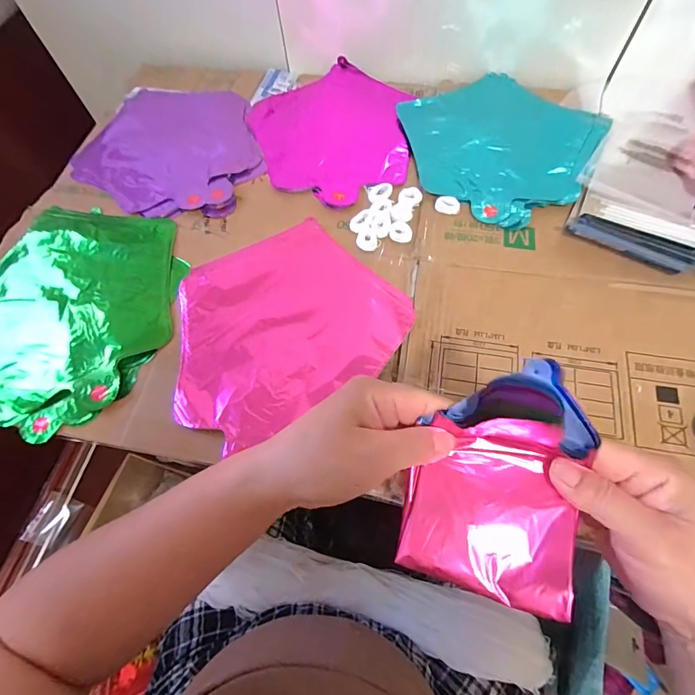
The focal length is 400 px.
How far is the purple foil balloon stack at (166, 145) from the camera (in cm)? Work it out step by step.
Endpoints: (70, 161), (264, 167)
Physical size ≈ 25.6 cm
Size in pixels = √((264 - 70)² + (167 - 161)²) = 194 px
Distance from the camera = focal length · physical size / size in pixels = 400 · 25.6 / 194 = 52.8 cm
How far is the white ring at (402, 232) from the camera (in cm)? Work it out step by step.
Endpoints: (388, 232), (412, 232)
Physical size ≈ 2.6 cm
Size in pixels = 412 - 388 = 24 px
Distance from the camera = focal length · physical size / size in pixels = 400 · 2.6 / 24 = 43.3 cm
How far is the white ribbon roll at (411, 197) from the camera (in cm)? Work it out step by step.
Endpoints: (397, 196), (422, 196)
Physical size ≈ 3.0 cm
Size in pixels = 422 - 397 = 25 px
Distance from the camera = focal length · physical size / size in pixels = 400 · 3.0 / 25 = 48.0 cm
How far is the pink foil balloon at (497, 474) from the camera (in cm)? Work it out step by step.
Endpoints: (545, 358), (504, 604)
Physical size ≈ 14.4 cm
Size in pixels = √((545 - 504)² + (604 - 358)²) = 249 px
Distance from the camera = focal length · physical size / size in pixels = 400 · 14.4 / 249 = 23.1 cm
